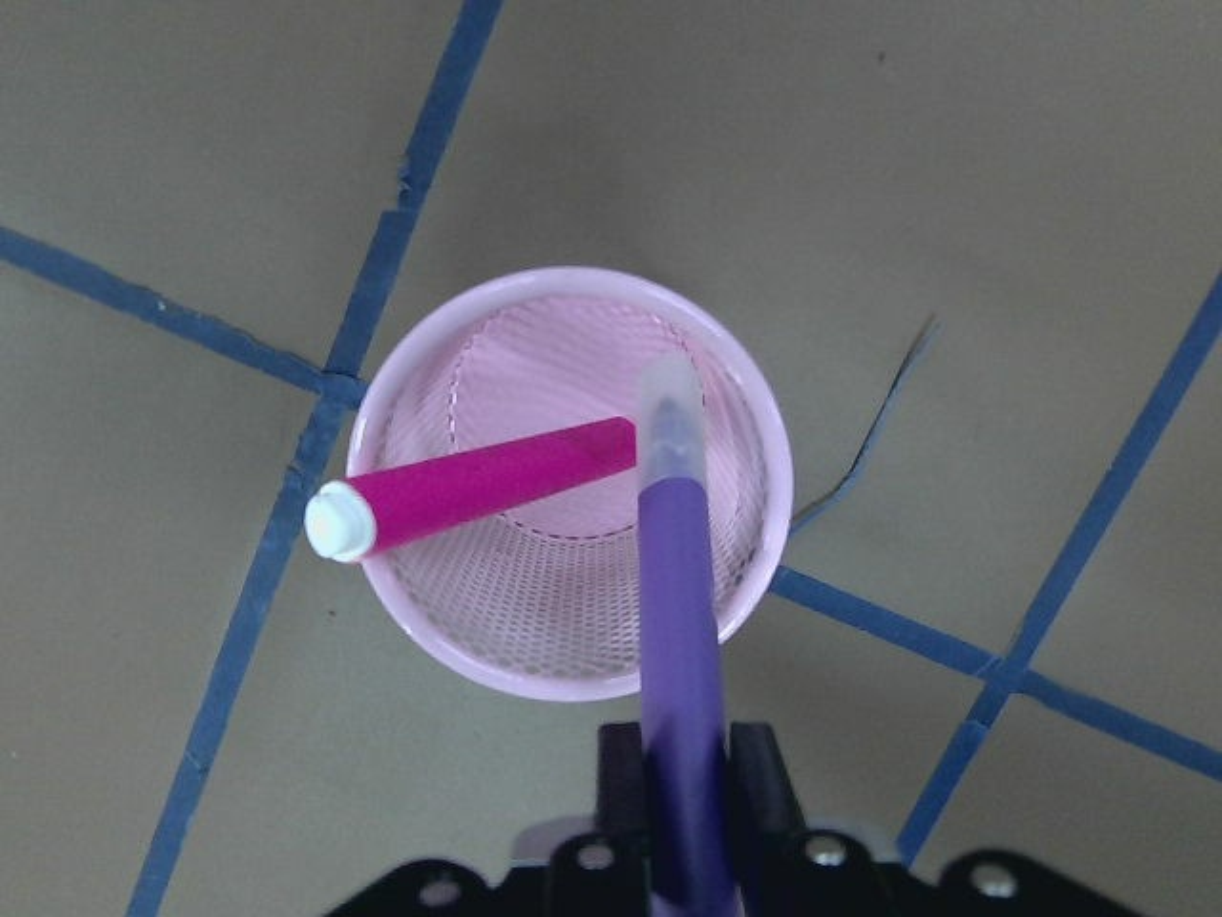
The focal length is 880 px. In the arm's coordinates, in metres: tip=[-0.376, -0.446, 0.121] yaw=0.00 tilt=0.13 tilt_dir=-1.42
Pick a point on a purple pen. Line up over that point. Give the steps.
Purple pen: pixel (680, 667)
Spot straight below the gripper: (684, 778)
Gap right in the picture ≈ -0.001 m
Gap up in the picture ≈ 0.021 m
Picture right, in the arm's axes = (cos(yaw), sin(yaw)) = (cos(0.00), sin(0.00)) = (1.000, 0.000)
Picture up, in the arm's axes = (-sin(yaw), cos(yaw)) = (0.000, 1.000)
Move = gap right × picture right + gap up × picture up = -0.001 × (1.000, 0.000) + 0.021 × (0.000, 1.000) = (-0.001, 0.021) m
Goal = tip + move = (-0.376, -0.446) + (-0.001, 0.021) = (-0.377, -0.425) m
Distance to move = √((-0.001)² + 0.021²) = 0.021 m
Already lined up (within 0.02 m)? 0.021 ≥ 0.02, so no
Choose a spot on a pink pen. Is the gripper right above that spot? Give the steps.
Pink pen: pixel (379, 511)
Spot straight below the gripper: (684, 778)
Gap right in the picture ≈ -0.055 m
Gap up in the picture ≈ 0.048 m
Picture right, in the arm's axes = (cos(yaw), sin(yaw)) = (cos(0.00), sin(0.00)) = (1.000, 0.000)
Picture up, in the arm's axes = (-sin(yaw), cos(yaw)) = (0.000, 1.000)
Move = gap right × picture right + gap up × picture up = -0.055 × (1.000, 0.000) + 0.048 × (0.000, 1.000) = (-0.055, 0.048) m
Goal = tip + move = (-0.376, -0.446) + (-0.055, 0.048) = (-0.431, -0.398) m
Distance to move = √((-0.055)² + 0.048²) = 0.073 m
Lined up (within 0.02 m)? 0.073 ≥ 0.02, so no
